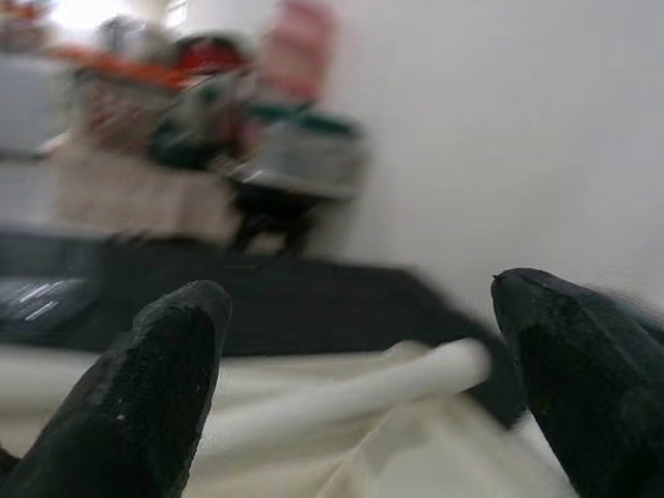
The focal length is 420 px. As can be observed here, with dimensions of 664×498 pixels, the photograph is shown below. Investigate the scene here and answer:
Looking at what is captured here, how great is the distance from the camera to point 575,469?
71mm

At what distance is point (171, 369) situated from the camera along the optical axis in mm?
69

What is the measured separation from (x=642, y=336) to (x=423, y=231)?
0.79 m

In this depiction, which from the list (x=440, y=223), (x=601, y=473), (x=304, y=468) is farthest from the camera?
(x=440, y=223)

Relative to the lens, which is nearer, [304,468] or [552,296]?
[552,296]

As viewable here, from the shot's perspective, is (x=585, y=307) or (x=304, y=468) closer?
(x=585, y=307)

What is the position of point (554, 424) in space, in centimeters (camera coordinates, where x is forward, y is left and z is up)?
(7.6, -3.9, -3.2)

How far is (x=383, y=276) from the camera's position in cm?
78.2

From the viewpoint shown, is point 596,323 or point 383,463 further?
point 383,463

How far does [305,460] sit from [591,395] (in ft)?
0.86

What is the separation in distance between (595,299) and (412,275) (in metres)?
0.74

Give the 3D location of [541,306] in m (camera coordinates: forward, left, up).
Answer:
(0.080, -0.039, -0.011)

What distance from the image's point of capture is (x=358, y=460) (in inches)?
11.96

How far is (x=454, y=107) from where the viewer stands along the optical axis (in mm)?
829

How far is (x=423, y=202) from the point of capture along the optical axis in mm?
854

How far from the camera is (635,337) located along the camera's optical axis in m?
0.07

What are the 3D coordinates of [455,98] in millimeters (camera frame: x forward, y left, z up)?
(830, -235, 295)

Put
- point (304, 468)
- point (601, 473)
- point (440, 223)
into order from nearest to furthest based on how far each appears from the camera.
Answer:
1. point (601, 473)
2. point (304, 468)
3. point (440, 223)

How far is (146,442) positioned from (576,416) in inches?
2.68

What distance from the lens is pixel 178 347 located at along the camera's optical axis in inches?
2.84

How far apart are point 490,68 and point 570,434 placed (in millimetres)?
852

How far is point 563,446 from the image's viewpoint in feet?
0.24
